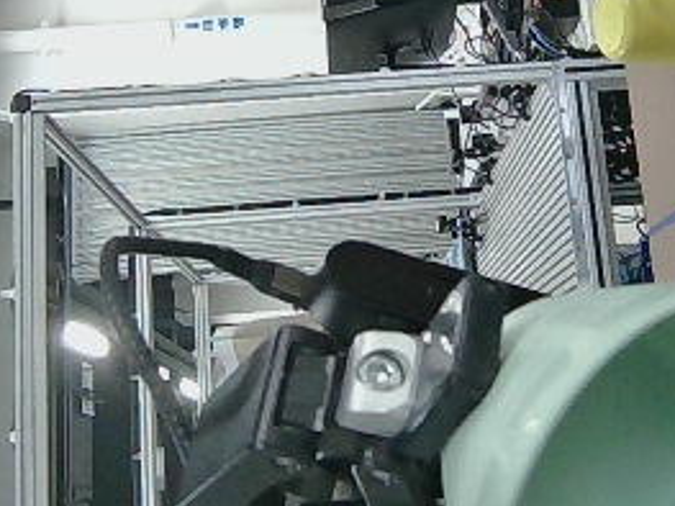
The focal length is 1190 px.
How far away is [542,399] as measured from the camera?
7.02 inches

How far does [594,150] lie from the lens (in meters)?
2.03

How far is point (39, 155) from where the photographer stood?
2.00m

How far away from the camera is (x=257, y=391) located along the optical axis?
0.818 feet

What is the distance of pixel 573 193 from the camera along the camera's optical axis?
6.661 ft

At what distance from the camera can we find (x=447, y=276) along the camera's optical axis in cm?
37.3

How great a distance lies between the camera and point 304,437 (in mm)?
242

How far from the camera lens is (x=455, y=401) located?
0.703ft

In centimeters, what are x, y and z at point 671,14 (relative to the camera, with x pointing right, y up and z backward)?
(22.7, 16.2, -79.1)

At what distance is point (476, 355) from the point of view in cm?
21.2
